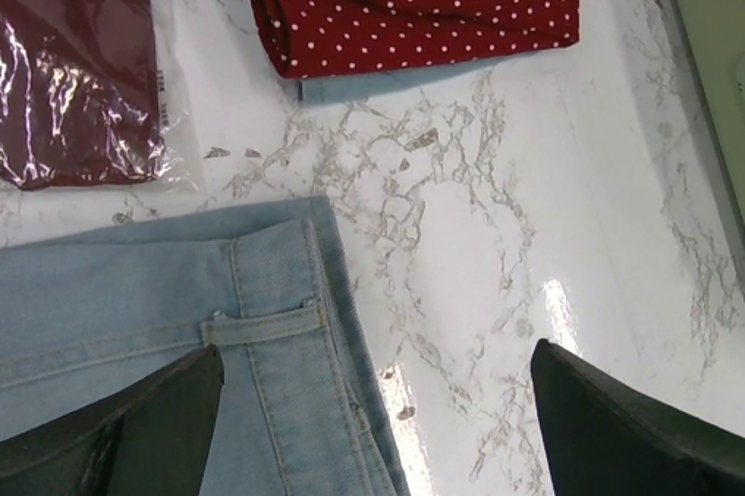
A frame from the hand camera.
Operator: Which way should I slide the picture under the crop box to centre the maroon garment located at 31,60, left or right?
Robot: Right
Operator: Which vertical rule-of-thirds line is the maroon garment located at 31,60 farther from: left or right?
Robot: Right
